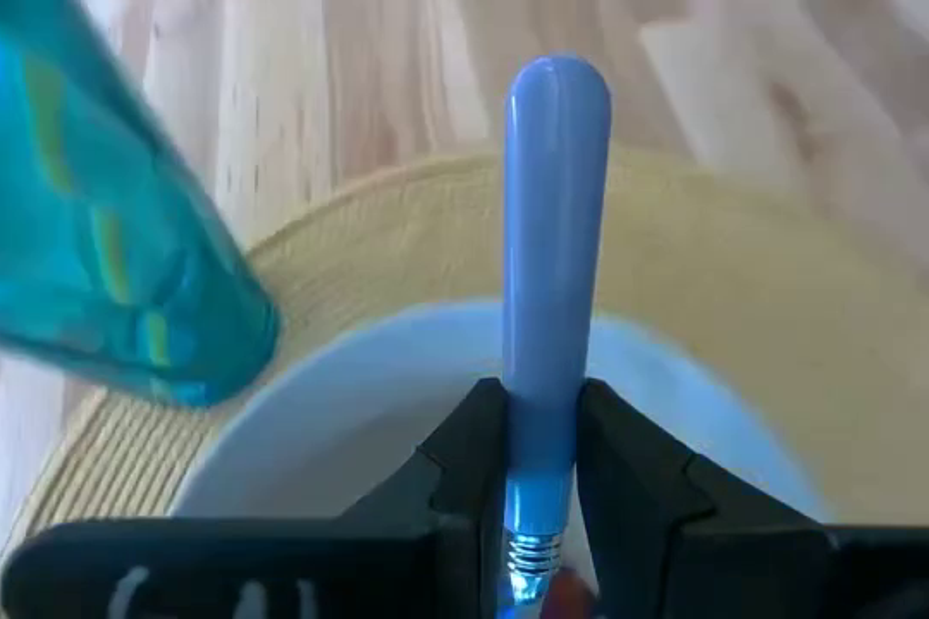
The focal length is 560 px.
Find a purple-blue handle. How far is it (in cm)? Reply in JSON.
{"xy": [556, 105], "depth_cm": 7.7}
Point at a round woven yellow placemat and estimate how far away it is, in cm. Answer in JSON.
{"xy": [890, 398], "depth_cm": 19.5}
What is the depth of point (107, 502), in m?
0.20
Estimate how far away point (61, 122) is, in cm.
11.6
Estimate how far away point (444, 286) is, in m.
0.23
